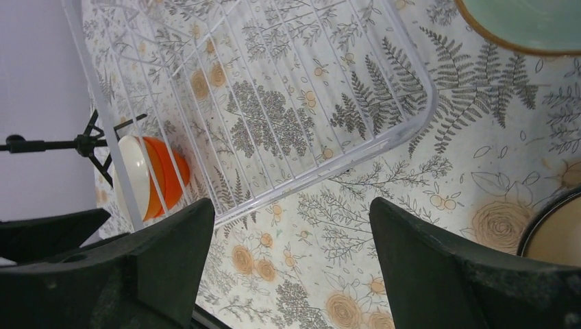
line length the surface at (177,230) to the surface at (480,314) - 0.09 m
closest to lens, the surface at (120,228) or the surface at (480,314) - the surface at (480,314)
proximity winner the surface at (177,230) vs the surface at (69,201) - the surface at (177,230)
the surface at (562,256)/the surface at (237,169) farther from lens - the surface at (237,169)
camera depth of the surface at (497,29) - 0.15 m
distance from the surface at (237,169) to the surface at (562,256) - 0.31 m
